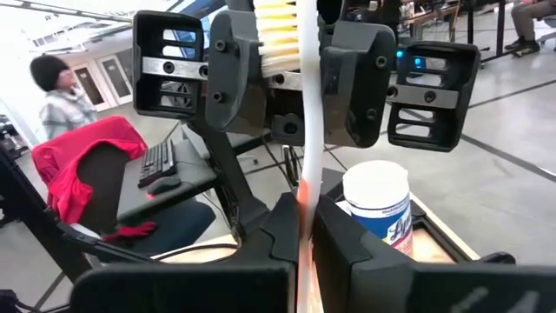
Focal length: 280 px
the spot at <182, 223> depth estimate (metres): 1.49
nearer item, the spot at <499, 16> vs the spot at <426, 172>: spot at <426, 172>
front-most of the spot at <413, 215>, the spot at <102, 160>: spot at <413, 215>
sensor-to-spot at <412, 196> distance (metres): 0.71
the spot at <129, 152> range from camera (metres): 1.55
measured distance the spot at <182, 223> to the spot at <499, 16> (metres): 5.12
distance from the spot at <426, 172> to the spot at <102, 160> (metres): 2.31
